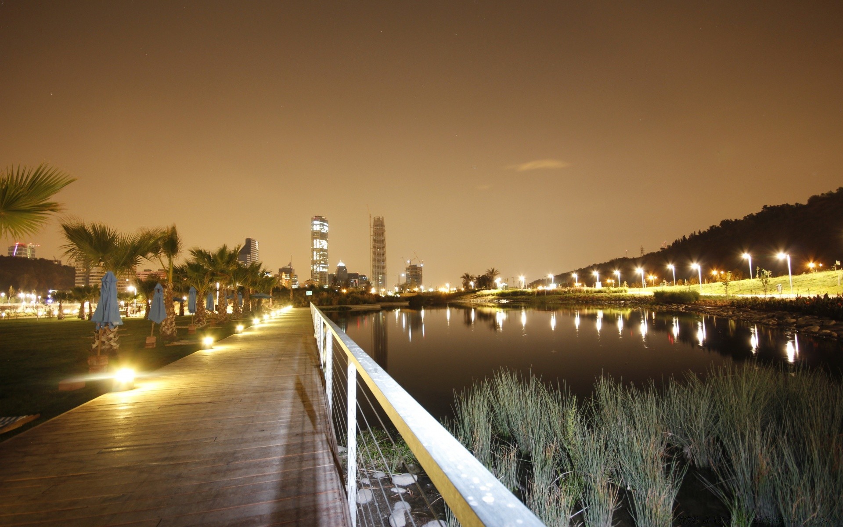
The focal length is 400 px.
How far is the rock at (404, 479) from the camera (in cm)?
488.3
